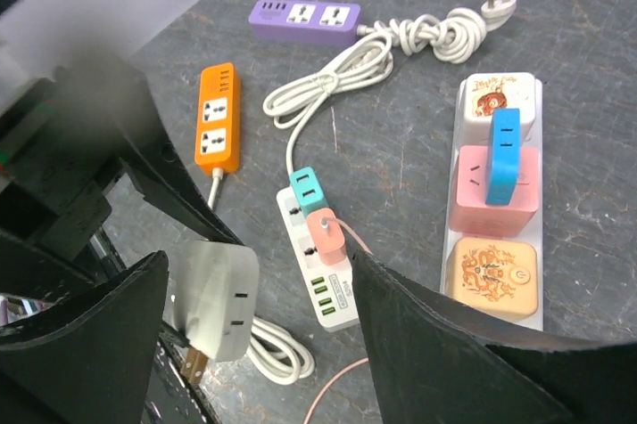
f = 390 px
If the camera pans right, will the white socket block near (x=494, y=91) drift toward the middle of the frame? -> yes
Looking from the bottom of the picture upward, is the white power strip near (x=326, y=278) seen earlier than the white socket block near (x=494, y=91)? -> yes
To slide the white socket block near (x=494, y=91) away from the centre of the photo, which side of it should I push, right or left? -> left
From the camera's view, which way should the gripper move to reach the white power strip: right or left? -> right
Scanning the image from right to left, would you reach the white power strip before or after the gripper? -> before
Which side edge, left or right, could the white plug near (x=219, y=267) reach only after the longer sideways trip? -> right
